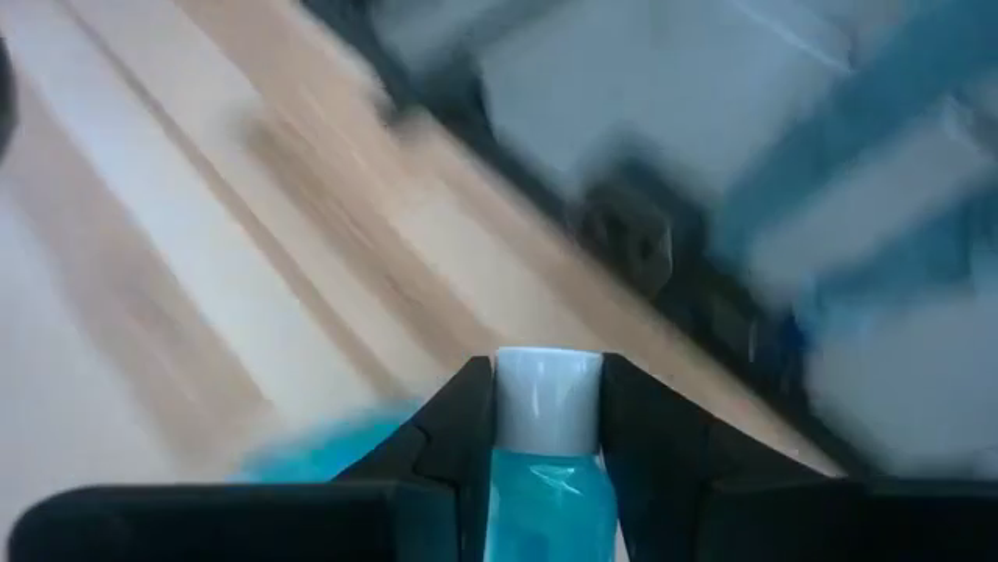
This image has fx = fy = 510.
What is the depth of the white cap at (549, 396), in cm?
9.1
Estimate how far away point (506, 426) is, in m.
0.094
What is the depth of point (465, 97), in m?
0.267
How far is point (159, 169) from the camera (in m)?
0.245
